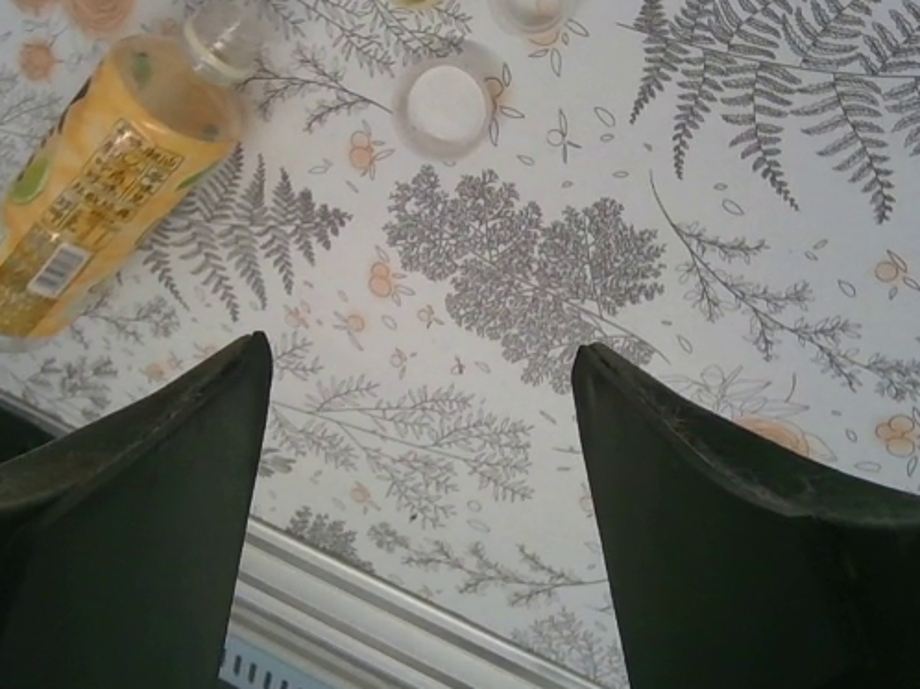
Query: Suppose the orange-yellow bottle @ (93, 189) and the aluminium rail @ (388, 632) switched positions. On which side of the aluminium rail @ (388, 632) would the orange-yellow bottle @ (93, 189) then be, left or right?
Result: right
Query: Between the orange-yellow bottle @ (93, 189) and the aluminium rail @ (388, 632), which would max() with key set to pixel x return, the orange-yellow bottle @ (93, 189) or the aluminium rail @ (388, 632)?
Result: the aluminium rail
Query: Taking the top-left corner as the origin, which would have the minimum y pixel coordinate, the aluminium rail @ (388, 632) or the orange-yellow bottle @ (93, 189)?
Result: the orange-yellow bottle
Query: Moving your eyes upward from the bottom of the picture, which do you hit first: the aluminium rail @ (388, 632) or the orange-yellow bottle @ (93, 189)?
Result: the aluminium rail
